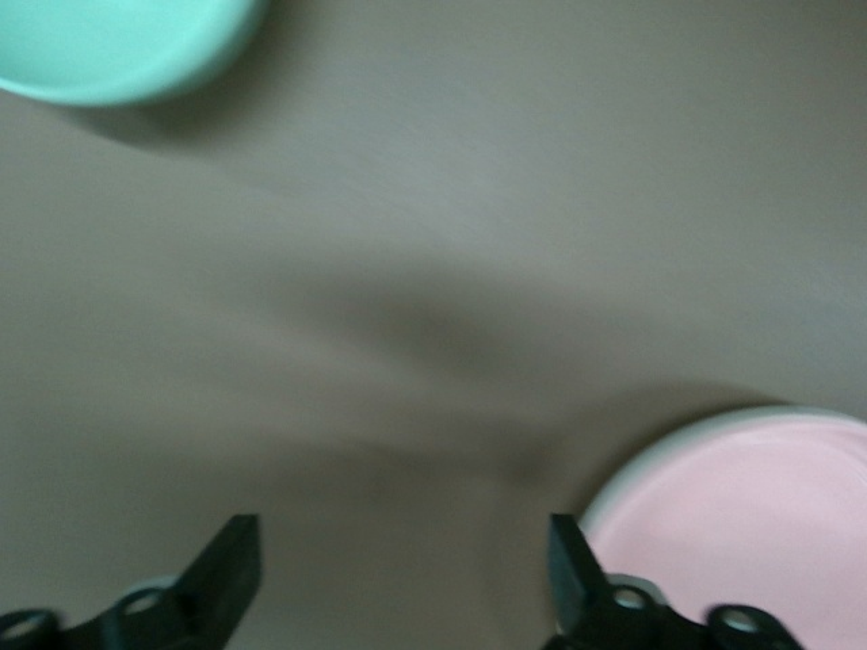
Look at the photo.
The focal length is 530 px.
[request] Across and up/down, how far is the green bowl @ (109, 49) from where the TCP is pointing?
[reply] 12.2 centimetres to the left, 17.1 centimetres up
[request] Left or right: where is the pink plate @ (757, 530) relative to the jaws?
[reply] right
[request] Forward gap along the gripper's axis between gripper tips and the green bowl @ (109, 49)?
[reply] around 6.0 centimetres
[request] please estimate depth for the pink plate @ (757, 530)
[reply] around 26.1 centimetres
